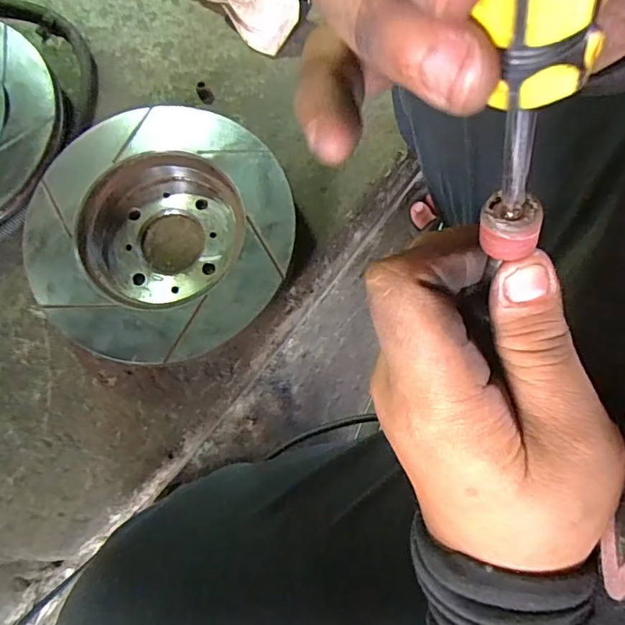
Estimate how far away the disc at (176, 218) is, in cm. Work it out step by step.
Edges: (22, 234), (294, 234)
True size: about 26.7 cm
Apparent size = 294 - 22 = 272 px
Focal length: about 500 px
Distance = focal length * true size / apparent size = 500 * 26.7 / 272 = 49.1 cm
